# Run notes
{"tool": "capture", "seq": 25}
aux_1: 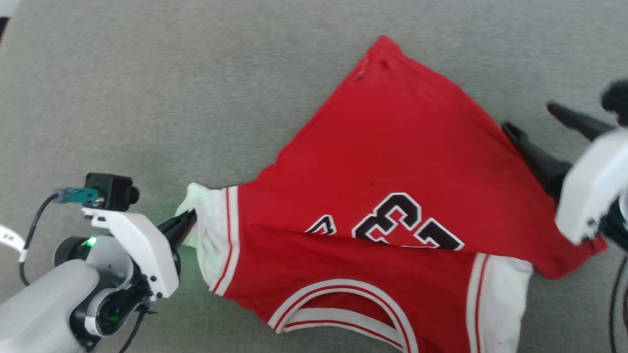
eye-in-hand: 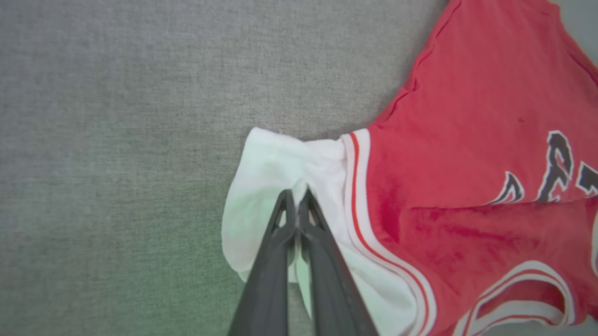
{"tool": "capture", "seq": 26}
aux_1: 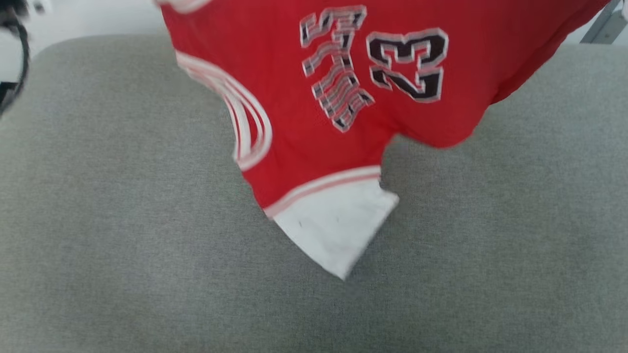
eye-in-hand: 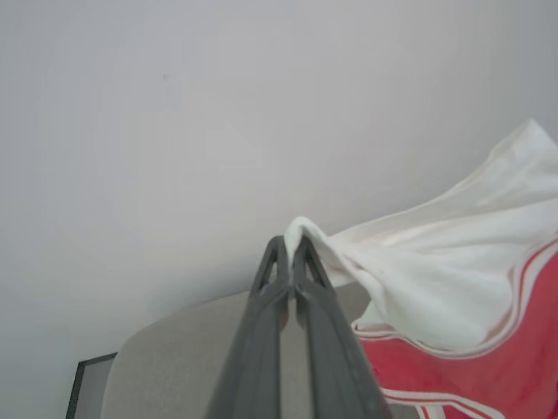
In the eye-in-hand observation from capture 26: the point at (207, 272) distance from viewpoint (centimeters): 60.0
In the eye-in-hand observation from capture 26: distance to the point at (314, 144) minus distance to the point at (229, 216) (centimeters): -8.4
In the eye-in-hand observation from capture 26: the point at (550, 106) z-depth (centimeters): 41.8
